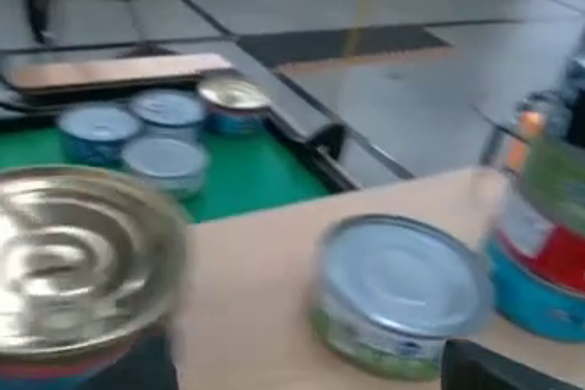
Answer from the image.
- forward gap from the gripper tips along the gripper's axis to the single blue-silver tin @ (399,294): 6 inches
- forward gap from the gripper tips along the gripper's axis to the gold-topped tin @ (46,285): 2 inches
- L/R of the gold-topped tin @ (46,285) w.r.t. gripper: left
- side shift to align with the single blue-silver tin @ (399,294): right by 2 inches
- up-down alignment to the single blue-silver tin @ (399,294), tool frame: down by 2 inches
